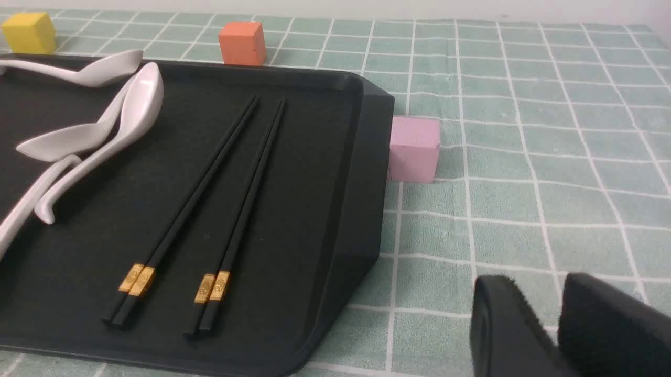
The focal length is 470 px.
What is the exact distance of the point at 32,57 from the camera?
1.586ft

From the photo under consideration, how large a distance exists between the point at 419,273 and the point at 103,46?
0.44 metres

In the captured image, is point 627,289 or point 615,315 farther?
point 627,289

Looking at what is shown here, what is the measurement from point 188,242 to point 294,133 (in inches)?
5.19

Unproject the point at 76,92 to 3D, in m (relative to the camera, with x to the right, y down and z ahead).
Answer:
(-0.250, -0.097, 0.443)

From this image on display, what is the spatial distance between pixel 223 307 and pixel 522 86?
1.101ft

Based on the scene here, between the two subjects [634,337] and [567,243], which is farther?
[567,243]

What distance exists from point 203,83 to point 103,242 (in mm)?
201

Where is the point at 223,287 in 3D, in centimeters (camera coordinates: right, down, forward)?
(-7.2, 5.3, 27.8)

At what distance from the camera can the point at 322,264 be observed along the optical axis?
0.29 m

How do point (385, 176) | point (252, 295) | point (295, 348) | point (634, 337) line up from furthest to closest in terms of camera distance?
point (385, 176), point (252, 295), point (295, 348), point (634, 337)

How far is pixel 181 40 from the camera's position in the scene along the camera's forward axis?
52.9 centimetres

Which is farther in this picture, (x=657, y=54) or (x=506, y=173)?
(x=657, y=54)

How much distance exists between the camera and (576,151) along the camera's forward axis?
37.2 centimetres

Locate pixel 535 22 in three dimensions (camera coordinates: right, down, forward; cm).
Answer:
(21.6, -19.9, 54.4)

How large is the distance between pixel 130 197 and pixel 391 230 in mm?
188

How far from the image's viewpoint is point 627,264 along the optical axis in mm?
292

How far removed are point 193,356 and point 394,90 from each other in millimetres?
298

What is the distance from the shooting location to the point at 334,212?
327 millimetres

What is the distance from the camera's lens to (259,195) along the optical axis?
1.123ft

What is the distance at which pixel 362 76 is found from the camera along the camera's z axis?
0.47 m

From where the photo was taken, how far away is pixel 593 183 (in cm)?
34.6

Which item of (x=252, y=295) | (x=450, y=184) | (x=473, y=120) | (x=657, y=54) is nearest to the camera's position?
(x=252, y=295)
